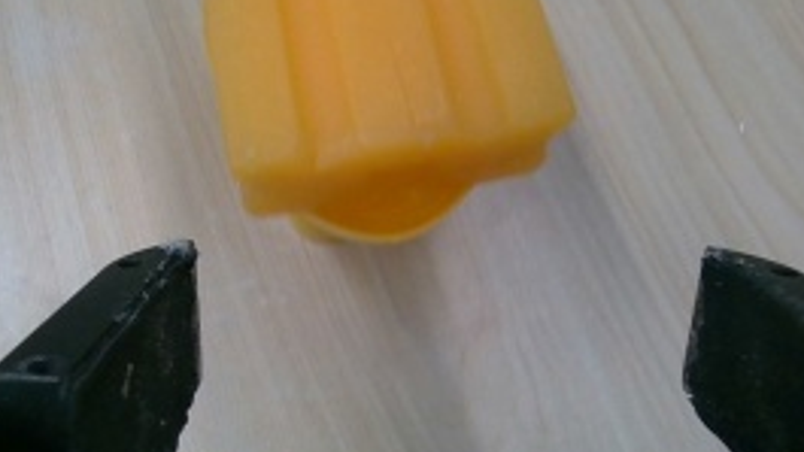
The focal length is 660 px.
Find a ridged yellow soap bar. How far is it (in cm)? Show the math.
Position in the image: (395, 95)
Endpoints: (209, 62), (547, 28)
Size in the image = √((547 - 209)² + (62 - 28)²) = 340 px
True size ≈ 7.5 cm
Distance from the camera = focal length · true size / size in the image = 660 · 7.5 / 340 = 14.6 cm
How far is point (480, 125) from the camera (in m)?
0.138
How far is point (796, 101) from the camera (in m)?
0.237
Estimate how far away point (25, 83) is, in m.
0.226
